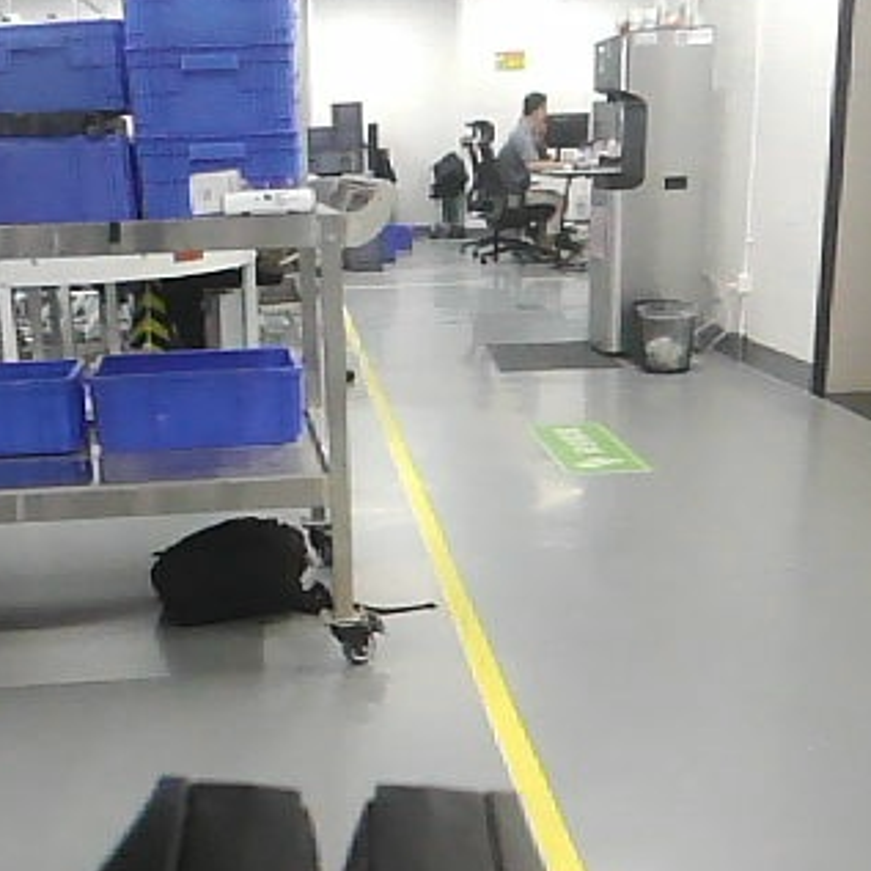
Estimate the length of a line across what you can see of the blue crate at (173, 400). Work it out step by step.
Actual size ≈ 42.1 cm
Edge pixels: (95, 404), (304, 394)
Apparent size = √((304 − 95)² + (404 − 394)²) = 209 px
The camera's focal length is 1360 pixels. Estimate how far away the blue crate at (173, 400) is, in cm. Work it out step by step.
Depth = focal length × actual size ÷ apparent size = 1360 × 42.1 ÷ 209 = 274.0 cm
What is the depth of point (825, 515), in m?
3.39
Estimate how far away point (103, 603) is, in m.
2.92
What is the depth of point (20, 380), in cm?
286.5
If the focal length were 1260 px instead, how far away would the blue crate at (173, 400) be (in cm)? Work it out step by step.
Depth = focal length × actual size ÷ apparent size = 1260 × 42.1 ÷ 209 = 253.8 cm
